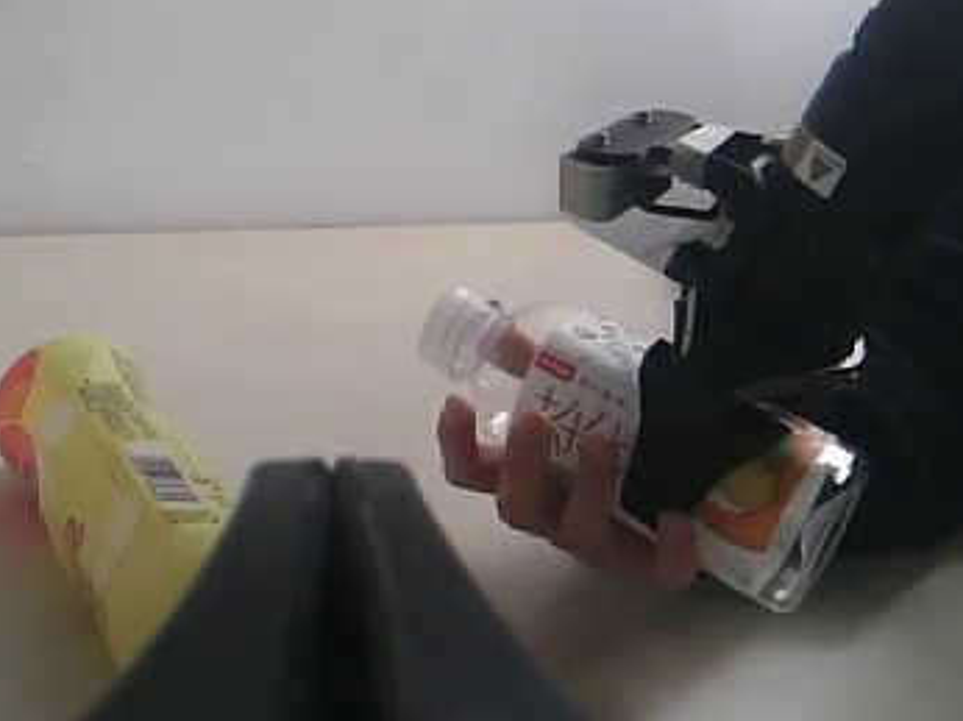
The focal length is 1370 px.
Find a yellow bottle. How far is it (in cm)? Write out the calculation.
Pixel: (132, 505)
Endpoints: (47, 525), (191, 446)
Apparent size = sqrt((191 - 47)^2 + (525 - 446)^2) = 164 px
Actual size: about 5.8 cm
Depth = focal length * actual size / apparent size = 1370 * 5.8 / 164 = 48.5 cm
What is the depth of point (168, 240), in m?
0.873
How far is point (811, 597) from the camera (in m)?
0.652
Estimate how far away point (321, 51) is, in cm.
90.7
